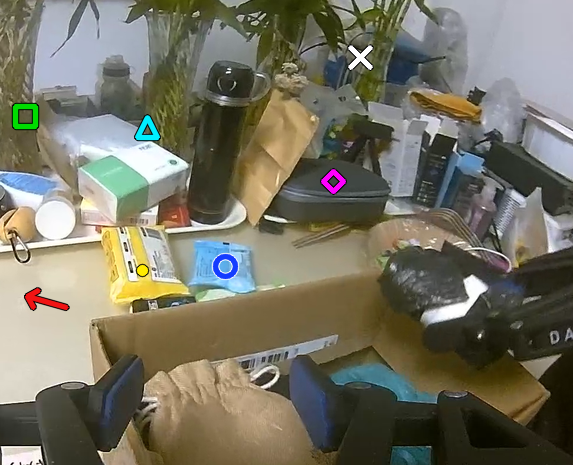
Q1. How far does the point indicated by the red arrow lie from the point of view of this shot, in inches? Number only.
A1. 17.2

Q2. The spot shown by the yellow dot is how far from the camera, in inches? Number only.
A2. 18.3

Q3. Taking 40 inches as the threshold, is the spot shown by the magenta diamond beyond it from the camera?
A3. No.

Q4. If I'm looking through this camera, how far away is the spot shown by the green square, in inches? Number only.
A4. 22.7

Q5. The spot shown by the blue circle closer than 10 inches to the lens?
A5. No.

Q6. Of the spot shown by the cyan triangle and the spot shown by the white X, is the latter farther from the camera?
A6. Yes.

